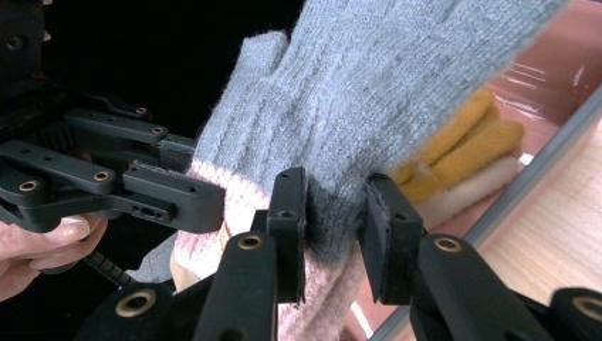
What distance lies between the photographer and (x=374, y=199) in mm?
83

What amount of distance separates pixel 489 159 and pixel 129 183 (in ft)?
0.673

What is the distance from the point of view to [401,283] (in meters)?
0.074

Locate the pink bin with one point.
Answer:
(547, 135)

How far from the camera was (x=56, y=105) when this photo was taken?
152mm

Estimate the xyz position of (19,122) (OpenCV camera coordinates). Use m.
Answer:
(-0.124, -0.021, 0.135)

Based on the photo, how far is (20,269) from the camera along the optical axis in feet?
0.564

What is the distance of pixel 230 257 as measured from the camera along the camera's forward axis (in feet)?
0.201

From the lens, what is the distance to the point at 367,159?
0.088 m

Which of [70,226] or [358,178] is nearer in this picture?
[358,178]

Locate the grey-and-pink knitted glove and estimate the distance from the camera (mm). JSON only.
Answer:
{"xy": [369, 93], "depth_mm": 90}

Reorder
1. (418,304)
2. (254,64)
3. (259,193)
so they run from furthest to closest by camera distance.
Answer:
1. (254,64)
2. (259,193)
3. (418,304)

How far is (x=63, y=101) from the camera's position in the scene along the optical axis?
157 millimetres

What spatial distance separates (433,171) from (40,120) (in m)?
0.224

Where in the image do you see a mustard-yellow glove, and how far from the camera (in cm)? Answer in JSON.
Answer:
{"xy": [470, 142], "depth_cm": 20.7}

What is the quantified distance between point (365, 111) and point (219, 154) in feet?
0.204

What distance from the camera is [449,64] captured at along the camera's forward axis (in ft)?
0.272

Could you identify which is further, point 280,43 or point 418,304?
point 280,43

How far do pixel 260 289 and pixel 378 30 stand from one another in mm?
85

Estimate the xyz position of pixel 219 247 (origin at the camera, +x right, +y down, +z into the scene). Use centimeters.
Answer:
(-3.5, 3.4, 13.5)
